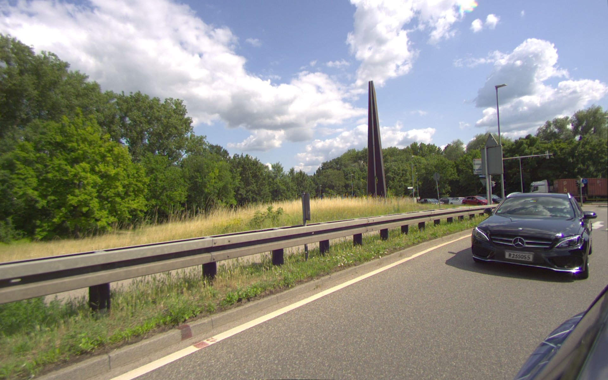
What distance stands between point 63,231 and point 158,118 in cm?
3546

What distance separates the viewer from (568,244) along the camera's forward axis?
5.41m

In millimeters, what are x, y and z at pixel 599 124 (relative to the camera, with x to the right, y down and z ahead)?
(63707, -12561, 66848)

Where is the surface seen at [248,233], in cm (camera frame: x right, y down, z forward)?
(-178, 157, 1079)

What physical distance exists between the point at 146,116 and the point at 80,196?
137 ft

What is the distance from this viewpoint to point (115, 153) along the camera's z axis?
39628 millimetres

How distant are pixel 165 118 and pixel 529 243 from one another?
7341 cm

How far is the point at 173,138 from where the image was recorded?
75295 millimetres

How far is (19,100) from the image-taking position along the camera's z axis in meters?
51.2

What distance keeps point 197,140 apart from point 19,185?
45.4m

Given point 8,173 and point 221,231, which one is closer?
point 221,231

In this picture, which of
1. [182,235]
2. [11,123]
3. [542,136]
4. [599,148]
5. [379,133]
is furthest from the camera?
[542,136]

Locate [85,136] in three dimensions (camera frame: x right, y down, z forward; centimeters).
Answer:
(-2477, -560, 3640)

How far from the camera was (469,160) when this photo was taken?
6604 cm

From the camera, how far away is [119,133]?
66262 mm

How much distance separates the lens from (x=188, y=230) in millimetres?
11763

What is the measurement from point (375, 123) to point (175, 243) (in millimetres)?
24249

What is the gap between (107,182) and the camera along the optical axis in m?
37.8

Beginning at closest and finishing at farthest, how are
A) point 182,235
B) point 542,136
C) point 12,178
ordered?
point 182,235, point 12,178, point 542,136

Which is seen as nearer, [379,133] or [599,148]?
[379,133]

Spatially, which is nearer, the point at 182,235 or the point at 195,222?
the point at 182,235

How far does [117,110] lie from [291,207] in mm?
59836

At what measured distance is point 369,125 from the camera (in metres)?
30.4
